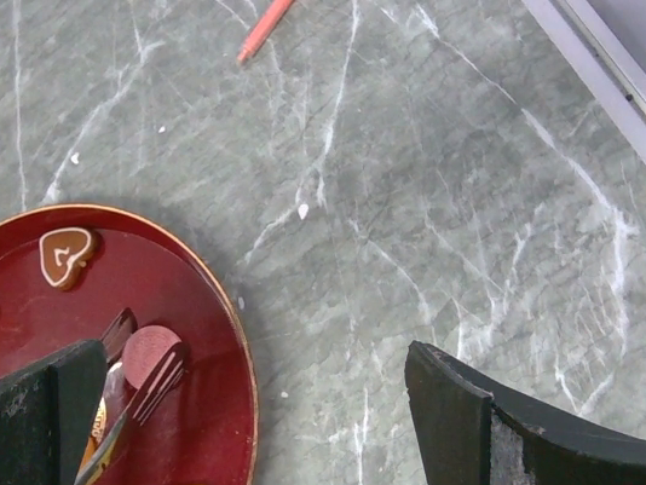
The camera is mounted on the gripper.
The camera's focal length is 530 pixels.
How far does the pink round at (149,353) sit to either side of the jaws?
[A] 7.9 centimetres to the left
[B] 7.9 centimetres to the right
[A] 7.9 centimetres to the left
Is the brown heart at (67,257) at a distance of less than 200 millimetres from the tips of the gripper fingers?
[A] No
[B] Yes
[A] No
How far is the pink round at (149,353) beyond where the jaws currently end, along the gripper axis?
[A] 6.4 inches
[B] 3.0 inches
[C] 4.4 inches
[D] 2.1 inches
[C] 4.4 inches
